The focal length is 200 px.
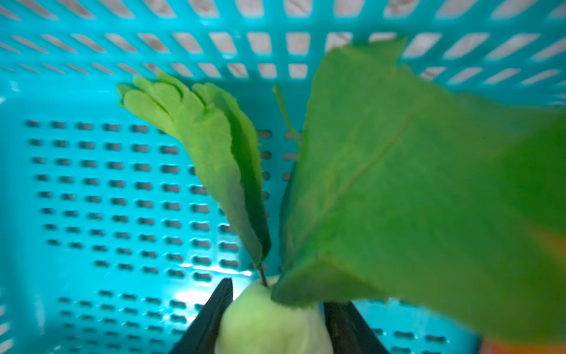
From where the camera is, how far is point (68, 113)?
10.0 cm

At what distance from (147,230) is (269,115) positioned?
87 millimetres

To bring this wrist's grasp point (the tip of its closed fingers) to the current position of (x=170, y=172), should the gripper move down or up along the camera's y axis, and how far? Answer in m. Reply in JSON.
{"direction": "up", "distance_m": 0.052}

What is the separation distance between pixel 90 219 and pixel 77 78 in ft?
0.228

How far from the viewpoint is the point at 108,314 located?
0.122 metres

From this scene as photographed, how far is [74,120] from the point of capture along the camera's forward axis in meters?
0.101

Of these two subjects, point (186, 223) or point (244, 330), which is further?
point (186, 223)

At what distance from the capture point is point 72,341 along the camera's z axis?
0.424 feet

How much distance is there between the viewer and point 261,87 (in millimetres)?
87

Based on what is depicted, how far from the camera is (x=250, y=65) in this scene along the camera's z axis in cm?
8.0

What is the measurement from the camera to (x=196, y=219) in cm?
10.3

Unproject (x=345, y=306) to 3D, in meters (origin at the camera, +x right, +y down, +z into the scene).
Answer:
(0.024, 0.045, 0.073)

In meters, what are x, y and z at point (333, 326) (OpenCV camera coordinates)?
(0.021, 0.055, 0.077)

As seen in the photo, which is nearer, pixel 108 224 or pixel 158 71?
pixel 158 71

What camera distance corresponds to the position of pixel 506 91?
0.079 m

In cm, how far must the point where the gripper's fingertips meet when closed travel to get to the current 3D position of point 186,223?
5.5

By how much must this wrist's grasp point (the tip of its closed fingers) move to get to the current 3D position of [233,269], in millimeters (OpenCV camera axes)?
(-23, -4, 11)

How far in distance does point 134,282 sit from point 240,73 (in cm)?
12.3

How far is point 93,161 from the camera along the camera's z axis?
0.106 metres

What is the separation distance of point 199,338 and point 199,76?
9.1 centimetres

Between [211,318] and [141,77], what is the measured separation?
3.82 inches

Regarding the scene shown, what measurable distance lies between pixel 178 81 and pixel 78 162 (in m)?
0.073

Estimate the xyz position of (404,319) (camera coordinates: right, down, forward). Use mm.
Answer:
(63, 67, 99)

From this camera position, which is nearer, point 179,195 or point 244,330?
point 244,330

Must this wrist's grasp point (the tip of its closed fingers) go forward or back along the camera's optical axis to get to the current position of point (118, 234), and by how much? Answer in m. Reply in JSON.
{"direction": "forward", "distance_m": 0.018}
